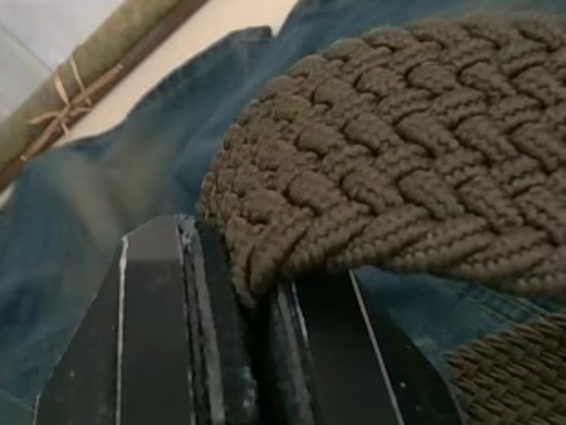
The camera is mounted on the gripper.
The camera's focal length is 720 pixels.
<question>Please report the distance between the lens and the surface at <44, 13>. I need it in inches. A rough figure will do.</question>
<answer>29</answer>
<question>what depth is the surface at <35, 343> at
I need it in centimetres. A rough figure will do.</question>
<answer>43</answer>
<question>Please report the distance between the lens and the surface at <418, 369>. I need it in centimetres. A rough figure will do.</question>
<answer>7</answer>
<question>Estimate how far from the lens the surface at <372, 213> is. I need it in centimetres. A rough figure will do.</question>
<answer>7</answer>
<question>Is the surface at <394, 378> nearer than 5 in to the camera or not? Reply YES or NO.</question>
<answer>YES.</answer>
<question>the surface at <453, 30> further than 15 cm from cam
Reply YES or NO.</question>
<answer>NO.</answer>
